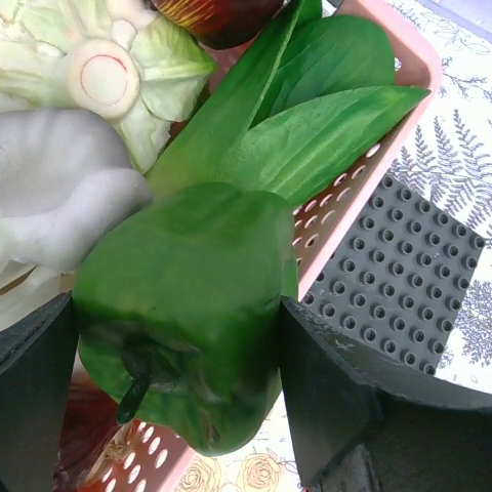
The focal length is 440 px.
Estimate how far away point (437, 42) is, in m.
0.33
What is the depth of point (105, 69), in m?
0.19
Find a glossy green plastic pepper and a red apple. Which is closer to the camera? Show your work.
Glossy green plastic pepper: pixel (188, 274), depth: about 11.8 cm
Red apple: pixel (223, 23), depth: about 19.1 cm
Comparison: 11.8 < 19.1
Closer to the camera: glossy green plastic pepper
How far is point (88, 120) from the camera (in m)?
0.18
